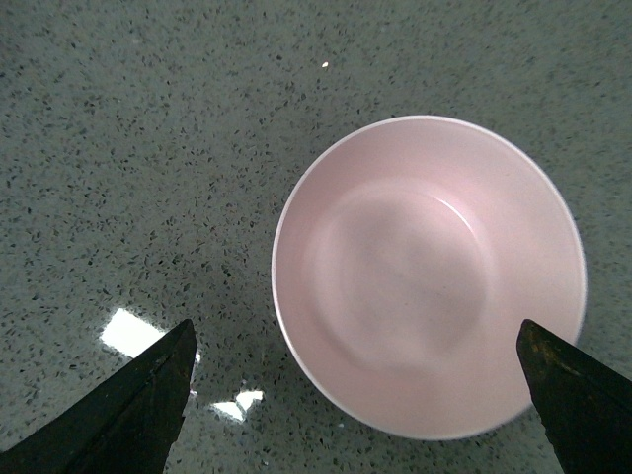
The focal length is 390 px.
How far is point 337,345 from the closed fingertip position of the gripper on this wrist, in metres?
0.078

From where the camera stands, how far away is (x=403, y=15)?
0.696 feet

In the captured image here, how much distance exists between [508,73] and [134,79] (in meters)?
0.195

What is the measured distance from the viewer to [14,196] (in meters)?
0.177

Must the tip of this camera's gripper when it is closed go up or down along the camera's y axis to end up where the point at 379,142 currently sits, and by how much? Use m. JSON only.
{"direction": "up", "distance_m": 0.062}

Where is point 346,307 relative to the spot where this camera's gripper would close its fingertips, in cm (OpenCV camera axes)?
(0.6, 0.8, 8.1)

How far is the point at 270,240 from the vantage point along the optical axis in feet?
0.607

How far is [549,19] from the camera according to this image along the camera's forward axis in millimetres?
221

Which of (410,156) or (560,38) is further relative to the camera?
(560,38)

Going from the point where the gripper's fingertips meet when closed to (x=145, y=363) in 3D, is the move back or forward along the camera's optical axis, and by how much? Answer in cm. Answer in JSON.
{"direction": "back", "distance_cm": 2.0}

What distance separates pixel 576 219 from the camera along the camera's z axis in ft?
0.662

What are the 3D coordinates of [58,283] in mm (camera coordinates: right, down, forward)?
(-114, 19, 172)

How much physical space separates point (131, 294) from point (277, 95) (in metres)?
0.118

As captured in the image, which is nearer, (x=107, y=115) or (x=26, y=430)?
(x=26, y=430)

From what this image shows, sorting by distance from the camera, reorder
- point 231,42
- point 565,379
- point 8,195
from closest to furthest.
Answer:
1. point 565,379
2. point 8,195
3. point 231,42

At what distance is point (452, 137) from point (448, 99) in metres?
0.060

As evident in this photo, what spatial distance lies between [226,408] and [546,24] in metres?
0.263

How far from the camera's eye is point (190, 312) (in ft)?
0.576

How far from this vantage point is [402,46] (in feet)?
0.685

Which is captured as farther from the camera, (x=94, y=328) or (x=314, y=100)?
(x=314, y=100)

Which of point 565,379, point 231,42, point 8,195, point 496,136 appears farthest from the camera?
point 231,42

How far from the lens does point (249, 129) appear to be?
193 mm

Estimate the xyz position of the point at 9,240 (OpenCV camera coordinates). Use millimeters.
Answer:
(-137, -1, 174)

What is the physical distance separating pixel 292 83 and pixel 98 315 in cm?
14.3

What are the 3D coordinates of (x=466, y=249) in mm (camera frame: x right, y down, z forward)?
(73, 4, 190)

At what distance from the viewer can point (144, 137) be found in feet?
0.613
